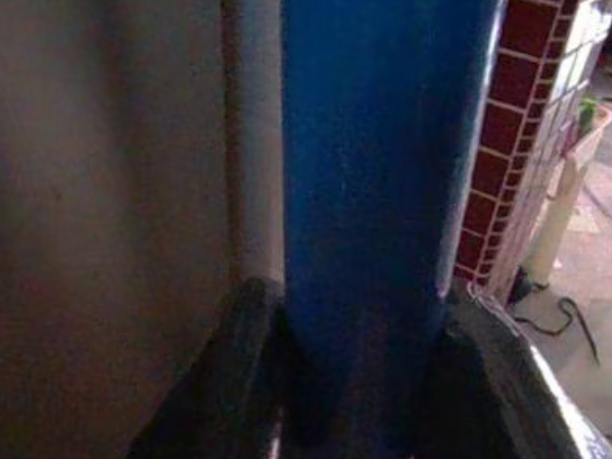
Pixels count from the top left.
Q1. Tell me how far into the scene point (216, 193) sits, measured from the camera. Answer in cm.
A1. 84.8 centimeters

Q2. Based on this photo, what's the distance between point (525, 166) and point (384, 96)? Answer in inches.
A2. 25.0 inches

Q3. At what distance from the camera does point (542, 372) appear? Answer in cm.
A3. 7.2 centimeters

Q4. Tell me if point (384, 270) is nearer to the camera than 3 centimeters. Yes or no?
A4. No

